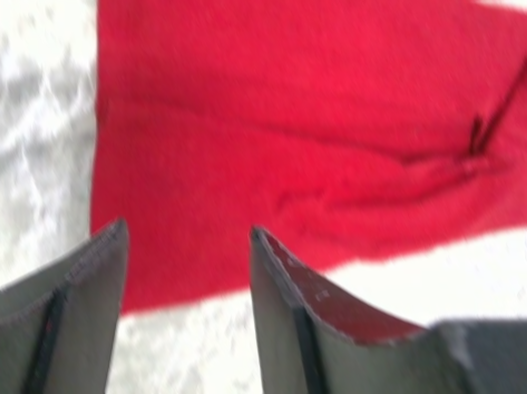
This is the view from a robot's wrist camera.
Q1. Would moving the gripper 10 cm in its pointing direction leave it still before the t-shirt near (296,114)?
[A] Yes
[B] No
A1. [A]

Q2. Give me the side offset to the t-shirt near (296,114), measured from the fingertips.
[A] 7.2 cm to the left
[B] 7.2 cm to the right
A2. [B]

